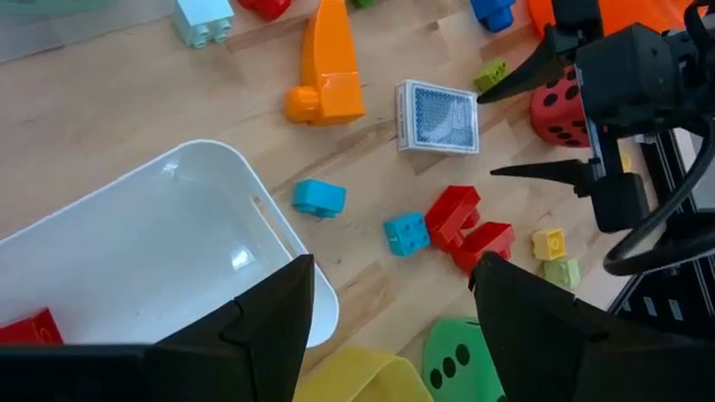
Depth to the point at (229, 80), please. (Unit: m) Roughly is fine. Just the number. 0.28
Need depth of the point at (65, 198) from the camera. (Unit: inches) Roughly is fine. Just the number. 9
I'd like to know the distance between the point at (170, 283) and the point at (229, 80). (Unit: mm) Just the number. 154
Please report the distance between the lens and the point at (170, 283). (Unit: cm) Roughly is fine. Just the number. 25
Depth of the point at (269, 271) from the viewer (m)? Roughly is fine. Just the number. 0.28
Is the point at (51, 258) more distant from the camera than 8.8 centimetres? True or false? true
